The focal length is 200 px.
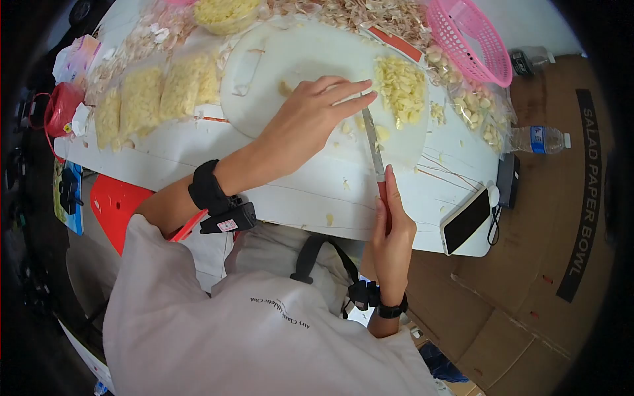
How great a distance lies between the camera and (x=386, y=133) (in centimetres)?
27.1

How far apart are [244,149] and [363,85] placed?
0.153 m

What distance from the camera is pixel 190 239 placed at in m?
0.977

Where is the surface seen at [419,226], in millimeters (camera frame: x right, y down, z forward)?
(187, 49, 314)

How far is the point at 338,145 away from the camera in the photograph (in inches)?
10.40

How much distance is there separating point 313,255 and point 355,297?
106 millimetres

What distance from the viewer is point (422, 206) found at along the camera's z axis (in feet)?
1.008

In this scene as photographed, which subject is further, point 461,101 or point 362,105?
point 461,101

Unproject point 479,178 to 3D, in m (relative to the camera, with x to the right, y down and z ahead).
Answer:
(0.366, -0.043, 0.328)

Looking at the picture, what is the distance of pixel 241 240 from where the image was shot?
40.3 cm

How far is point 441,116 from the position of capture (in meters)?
0.285

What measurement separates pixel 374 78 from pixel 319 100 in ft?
0.459

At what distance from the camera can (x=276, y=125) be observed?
0.636 ft

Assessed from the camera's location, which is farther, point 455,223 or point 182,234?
point 455,223

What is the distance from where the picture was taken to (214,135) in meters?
0.241

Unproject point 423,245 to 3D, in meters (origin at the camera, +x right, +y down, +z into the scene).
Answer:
(0.213, 0.091, 0.339)

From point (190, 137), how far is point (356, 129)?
231 millimetres

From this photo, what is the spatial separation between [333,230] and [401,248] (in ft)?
0.327

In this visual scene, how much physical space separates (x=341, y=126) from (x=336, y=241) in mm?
260

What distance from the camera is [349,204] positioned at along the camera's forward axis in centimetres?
28.4

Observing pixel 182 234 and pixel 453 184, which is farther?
pixel 453 184
